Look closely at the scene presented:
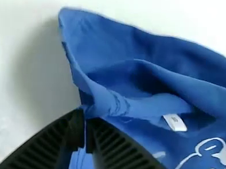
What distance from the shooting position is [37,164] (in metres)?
0.092

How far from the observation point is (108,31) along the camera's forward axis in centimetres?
25.2

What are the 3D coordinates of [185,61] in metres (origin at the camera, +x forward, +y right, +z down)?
(0.260, 0.071, -0.023)

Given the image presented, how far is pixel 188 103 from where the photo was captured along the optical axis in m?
0.236

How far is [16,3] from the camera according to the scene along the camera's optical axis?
247mm

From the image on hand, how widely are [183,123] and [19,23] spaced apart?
184mm

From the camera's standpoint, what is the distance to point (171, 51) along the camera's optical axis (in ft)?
0.850

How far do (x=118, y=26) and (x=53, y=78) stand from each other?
0.082 m

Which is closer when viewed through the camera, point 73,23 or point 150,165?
point 150,165

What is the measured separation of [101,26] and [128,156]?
0.570ft

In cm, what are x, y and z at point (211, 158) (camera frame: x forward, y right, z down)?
(26.2, 9.7, 7.2)

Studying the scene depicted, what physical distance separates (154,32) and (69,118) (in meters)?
0.170

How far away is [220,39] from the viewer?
0.918 ft

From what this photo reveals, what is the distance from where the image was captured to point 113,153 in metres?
0.102

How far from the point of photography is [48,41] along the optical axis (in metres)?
0.254

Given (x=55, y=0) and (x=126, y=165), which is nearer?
(x=126, y=165)
